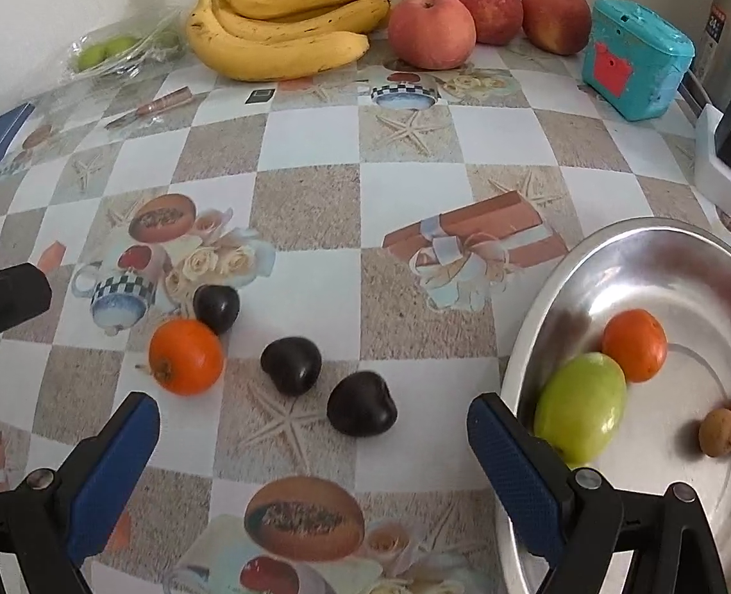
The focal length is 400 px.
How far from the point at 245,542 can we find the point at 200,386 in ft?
0.25

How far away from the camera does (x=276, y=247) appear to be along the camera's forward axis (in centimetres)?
21.4

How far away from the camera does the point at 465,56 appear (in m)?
0.27

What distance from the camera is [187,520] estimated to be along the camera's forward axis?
150 mm

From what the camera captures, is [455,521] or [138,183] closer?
[455,521]

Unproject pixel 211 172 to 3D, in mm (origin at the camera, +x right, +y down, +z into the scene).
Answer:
(-104, -86, 244)

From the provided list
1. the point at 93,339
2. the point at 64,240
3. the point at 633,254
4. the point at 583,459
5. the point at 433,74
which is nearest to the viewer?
the point at 583,459

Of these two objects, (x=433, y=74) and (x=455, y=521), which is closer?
(x=455, y=521)

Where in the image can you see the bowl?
[697, 243]

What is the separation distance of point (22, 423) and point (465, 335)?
0.27 metres

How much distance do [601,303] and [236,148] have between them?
249mm

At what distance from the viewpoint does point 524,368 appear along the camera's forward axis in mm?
145

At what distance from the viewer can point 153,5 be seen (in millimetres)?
316

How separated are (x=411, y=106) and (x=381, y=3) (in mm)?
126

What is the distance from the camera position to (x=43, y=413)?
173 mm

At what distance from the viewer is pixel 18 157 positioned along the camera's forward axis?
0.988ft

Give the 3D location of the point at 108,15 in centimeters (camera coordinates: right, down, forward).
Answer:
(-30.2, -35.0, 31.2)

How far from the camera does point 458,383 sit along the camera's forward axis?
0.18m
